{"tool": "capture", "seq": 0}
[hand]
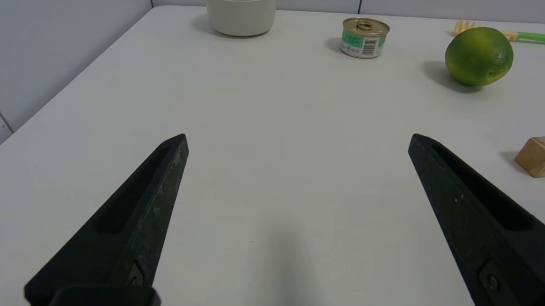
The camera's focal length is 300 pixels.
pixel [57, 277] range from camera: 6.3 cm
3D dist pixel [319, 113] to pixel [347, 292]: 18.9 cm
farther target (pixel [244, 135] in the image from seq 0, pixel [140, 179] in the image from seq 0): Pixel [244, 135] in the image from seq 0
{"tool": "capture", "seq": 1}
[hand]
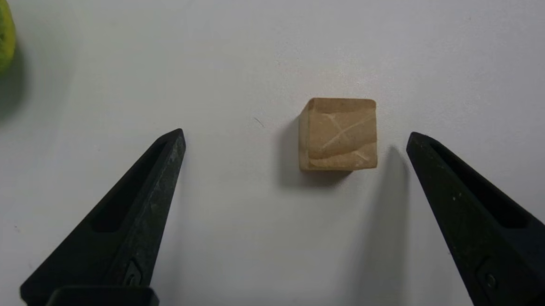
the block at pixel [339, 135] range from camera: 10.9 cm
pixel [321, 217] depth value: 13.2 cm
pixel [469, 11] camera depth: 14.3 cm
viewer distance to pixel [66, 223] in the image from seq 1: 12.8 cm
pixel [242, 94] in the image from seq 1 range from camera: 13.5 cm
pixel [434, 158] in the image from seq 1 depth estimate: 10.3 cm
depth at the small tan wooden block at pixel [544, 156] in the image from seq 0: 24.6 cm
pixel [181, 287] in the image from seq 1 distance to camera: 12.7 cm
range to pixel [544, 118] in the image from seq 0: 32.7 cm
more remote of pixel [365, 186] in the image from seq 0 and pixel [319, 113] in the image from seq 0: Pixel [319, 113] in the image from seq 0
